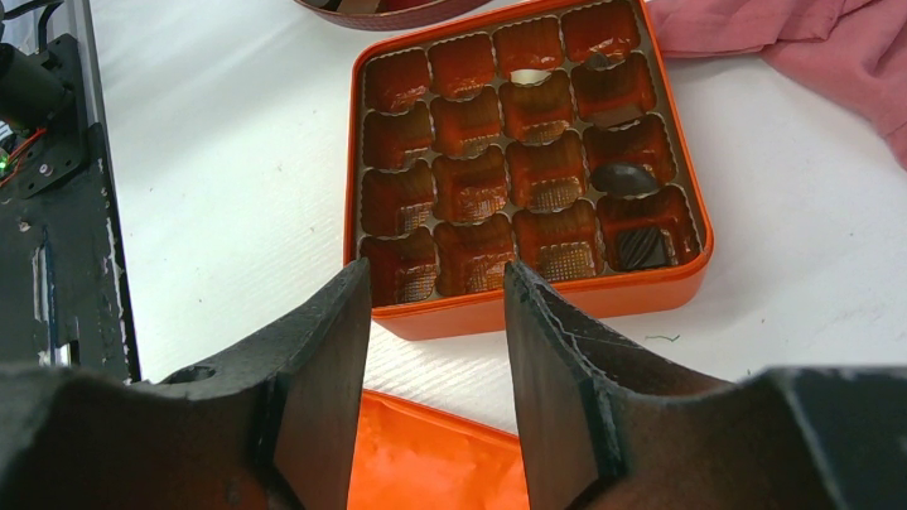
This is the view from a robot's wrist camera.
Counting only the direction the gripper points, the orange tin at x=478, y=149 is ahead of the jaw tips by 16.6 cm.
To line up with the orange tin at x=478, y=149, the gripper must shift right.
